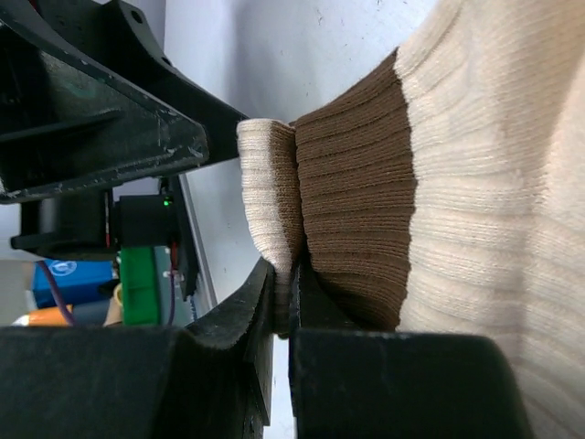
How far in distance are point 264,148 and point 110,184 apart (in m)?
0.064

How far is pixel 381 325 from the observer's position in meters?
0.100

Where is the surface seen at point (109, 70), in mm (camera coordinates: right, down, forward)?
(-72, -55, 134)

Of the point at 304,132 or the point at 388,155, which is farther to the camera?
the point at 304,132

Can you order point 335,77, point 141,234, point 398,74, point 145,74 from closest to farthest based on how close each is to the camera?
point 398,74 < point 335,77 < point 145,74 < point 141,234

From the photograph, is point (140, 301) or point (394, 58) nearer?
point (394, 58)

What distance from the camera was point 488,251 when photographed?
6.4 centimetres

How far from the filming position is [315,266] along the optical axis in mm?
123

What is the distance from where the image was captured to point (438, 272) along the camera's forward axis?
0.246 feet

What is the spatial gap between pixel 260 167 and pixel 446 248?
0.079m

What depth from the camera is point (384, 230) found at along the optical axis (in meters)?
0.094

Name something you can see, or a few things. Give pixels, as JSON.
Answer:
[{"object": "brown band", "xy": [356, 183]}]

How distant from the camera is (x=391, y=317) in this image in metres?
0.096

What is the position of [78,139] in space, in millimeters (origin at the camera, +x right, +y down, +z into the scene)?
(-88, -31, 141)

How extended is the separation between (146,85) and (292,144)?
0.108 m

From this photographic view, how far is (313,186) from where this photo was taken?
0.123 metres

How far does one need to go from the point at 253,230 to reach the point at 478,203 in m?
0.088

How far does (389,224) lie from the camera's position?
3.64 inches
